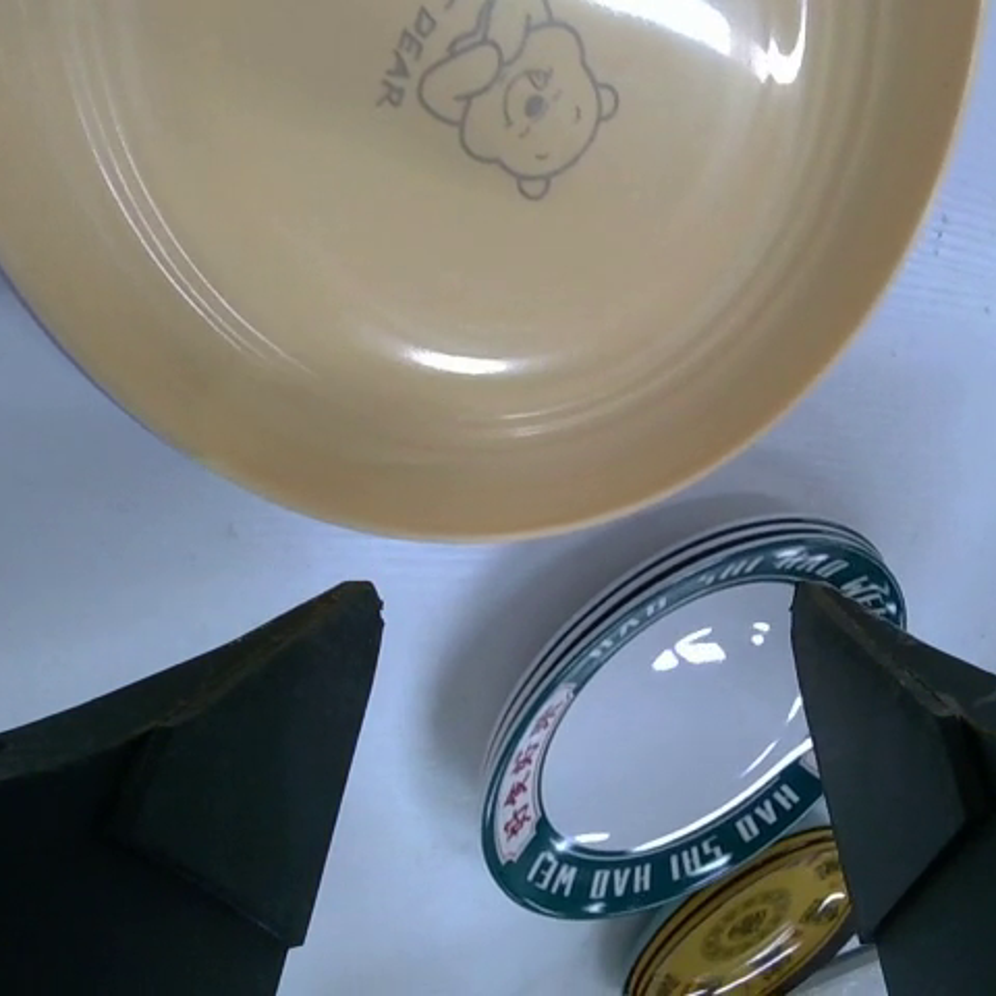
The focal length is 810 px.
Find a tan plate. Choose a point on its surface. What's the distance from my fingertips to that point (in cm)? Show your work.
Where the fingertips would meet: pixel (580, 598), depth ≈ 14.9 cm
Tan plate: pixel (447, 268), depth ≈ 19.2 cm
Ahead = object depth - fingertip depth = 19.2 - 14.9 = 4.3 cm
Right of the fingertips ≈ -3.3 cm
Down from the fingertips ≈ -7.3 cm
Total distance = sqrt(ahead^2 + right^2 + down^2) = sqrt(4.3^2 + (-3.3)^2 + (-7.3)^2) = 9.1 cm
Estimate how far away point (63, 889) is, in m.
0.065
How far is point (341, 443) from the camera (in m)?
0.183
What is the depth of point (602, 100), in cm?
18.8
